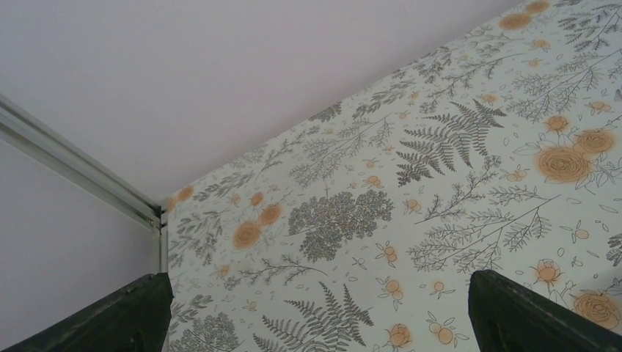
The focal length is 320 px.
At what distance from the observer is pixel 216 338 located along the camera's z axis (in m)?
0.345

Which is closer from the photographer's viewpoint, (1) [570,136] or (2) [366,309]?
(2) [366,309]

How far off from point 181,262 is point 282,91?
0.283m

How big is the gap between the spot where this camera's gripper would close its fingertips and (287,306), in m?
0.265

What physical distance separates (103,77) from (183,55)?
0.330ft

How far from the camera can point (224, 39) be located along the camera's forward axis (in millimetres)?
406

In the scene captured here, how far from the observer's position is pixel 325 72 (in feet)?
1.579

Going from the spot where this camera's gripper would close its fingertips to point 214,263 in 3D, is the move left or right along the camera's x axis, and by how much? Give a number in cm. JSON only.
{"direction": "left", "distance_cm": 12.7}

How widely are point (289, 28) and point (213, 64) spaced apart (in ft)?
0.365

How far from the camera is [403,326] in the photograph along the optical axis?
0.286 m

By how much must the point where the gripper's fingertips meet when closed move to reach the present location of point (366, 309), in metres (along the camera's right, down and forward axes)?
(0.050, 0.096, 0.211)

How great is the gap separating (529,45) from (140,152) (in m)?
0.574

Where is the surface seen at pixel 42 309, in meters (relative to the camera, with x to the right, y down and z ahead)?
(-0.268, 0.133, 0.312)

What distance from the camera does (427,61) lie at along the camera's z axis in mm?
484

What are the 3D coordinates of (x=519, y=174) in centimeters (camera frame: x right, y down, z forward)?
(21.7, -0.1, 32.9)

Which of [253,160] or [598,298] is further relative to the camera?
[253,160]

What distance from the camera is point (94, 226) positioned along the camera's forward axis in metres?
0.423

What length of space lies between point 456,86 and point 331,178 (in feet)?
0.704

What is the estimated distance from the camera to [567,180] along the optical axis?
0.308 m

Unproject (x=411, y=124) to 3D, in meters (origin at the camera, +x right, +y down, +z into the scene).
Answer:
(0.132, -0.068, 0.424)

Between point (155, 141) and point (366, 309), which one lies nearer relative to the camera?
point (366, 309)

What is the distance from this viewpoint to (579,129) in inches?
13.15

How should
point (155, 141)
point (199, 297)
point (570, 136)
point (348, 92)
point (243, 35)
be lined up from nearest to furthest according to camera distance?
point (570, 136) < point (199, 297) < point (243, 35) < point (155, 141) < point (348, 92)

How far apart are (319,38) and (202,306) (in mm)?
380

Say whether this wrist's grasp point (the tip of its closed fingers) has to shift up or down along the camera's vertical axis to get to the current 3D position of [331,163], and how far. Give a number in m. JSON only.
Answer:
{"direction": "up", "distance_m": 0.051}

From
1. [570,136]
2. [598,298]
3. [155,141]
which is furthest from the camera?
[155,141]

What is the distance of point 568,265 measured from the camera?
26.7 centimetres
